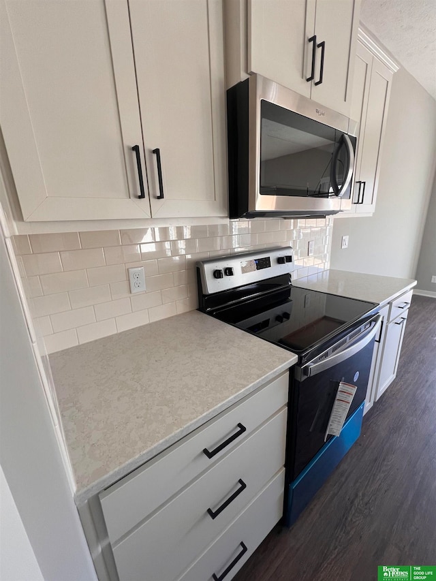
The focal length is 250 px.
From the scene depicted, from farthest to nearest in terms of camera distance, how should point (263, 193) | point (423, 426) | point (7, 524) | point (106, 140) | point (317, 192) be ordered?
point (423, 426)
point (317, 192)
point (263, 193)
point (106, 140)
point (7, 524)

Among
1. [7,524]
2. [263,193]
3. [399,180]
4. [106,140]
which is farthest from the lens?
[399,180]

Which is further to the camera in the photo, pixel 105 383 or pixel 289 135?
pixel 289 135

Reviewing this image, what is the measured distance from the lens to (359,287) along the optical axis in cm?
170

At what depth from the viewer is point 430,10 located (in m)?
1.70

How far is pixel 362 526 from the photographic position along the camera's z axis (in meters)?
1.20

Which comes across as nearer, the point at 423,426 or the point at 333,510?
the point at 333,510

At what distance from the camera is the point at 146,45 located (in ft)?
2.34

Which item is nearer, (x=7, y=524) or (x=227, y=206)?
(x=7, y=524)

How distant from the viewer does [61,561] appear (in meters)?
0.42

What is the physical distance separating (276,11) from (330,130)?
1.55 feet

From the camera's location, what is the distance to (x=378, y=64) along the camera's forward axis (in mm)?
1605

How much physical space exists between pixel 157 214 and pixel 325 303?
42.0 inches

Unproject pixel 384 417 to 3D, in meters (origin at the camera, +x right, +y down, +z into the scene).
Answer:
(1.21, 0.92, 1.82)

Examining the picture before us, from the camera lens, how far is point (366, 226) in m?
2.56

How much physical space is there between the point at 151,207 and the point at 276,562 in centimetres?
154

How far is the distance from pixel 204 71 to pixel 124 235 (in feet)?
2.15

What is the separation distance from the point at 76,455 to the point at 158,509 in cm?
27

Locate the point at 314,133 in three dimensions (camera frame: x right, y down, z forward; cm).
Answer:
(41, -67, 108)

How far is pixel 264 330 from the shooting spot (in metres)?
1.13

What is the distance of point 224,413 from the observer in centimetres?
74

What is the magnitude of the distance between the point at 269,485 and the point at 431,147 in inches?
184

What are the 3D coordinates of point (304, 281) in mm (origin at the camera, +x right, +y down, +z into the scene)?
(646, -66, 1873)
